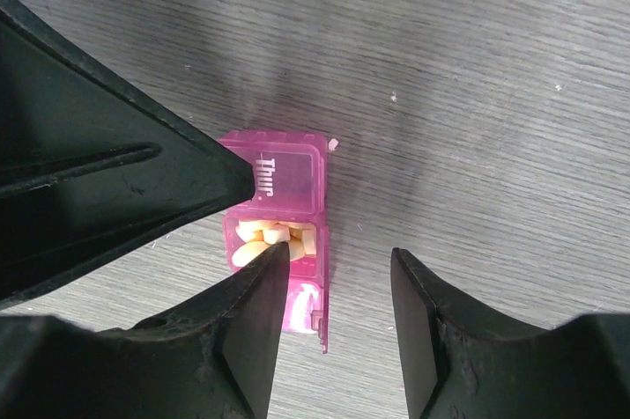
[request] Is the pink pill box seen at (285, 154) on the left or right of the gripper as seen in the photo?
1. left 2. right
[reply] 1
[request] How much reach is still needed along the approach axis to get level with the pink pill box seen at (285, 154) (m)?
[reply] 0.015 m.
